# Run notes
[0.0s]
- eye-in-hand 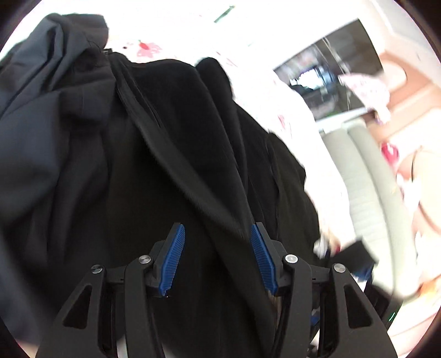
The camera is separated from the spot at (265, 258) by 8.2 cm.
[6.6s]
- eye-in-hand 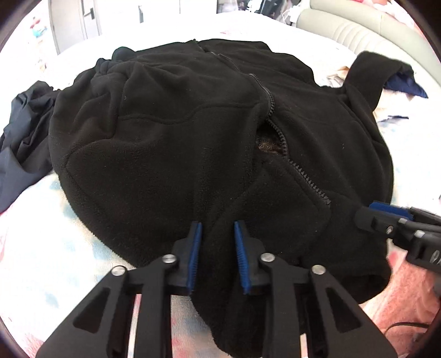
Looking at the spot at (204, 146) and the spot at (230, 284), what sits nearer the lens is the spot at (230, 284).
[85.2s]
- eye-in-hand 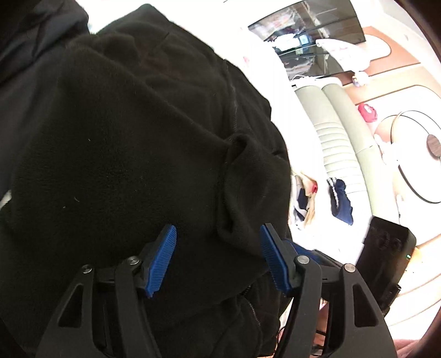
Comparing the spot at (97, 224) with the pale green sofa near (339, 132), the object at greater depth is the pale green sofa near (339, 132).
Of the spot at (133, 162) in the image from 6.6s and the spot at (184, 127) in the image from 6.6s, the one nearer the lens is the spot at (133, 162) in the image from 6.6s.
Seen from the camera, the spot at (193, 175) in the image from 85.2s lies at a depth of 13.9 cm.
